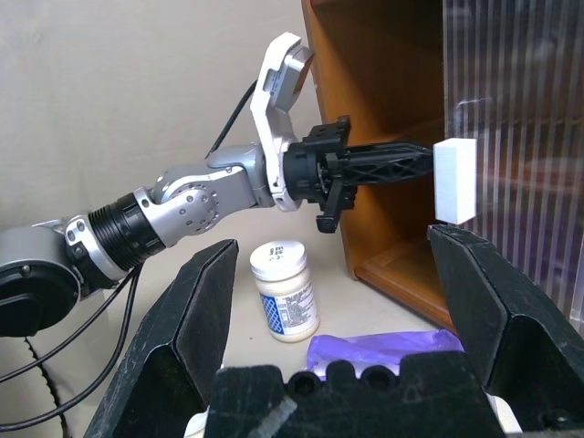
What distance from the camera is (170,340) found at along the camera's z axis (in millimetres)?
66

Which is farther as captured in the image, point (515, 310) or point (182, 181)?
point (182, 181)

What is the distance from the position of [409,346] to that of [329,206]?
0.396 ft

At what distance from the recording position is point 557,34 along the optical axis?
188mm

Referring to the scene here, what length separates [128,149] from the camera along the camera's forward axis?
2.637ft

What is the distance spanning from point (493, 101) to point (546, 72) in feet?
0.107

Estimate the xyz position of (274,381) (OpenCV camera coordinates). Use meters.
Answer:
(-0.003, 0.028, 0.061)

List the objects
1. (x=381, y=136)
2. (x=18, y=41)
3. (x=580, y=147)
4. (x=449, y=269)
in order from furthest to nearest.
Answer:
(x=18, y=41)
(x=381, y=136)
(x=580, y=147)
(x=449, y=269)

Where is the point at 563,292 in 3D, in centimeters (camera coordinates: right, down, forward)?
(17.7, 4.7, 22.9)

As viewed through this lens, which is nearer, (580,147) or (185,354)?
(185,354)

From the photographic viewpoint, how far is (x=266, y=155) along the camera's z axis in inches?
11.28

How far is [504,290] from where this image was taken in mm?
71

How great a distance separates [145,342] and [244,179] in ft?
0.779

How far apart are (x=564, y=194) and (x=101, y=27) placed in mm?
840

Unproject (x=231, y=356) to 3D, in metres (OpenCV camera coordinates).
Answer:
(-0.058, 0.134, 0.348)

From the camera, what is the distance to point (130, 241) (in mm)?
279

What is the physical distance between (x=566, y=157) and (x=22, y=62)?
0.890 metres

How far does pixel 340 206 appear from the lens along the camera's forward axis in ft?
0.919

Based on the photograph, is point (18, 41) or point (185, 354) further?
point (18, 41)

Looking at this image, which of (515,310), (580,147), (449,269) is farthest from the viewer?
(580,147)

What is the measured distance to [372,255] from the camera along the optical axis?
1.398ft

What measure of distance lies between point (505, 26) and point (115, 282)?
330mm

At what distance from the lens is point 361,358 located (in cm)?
25.4
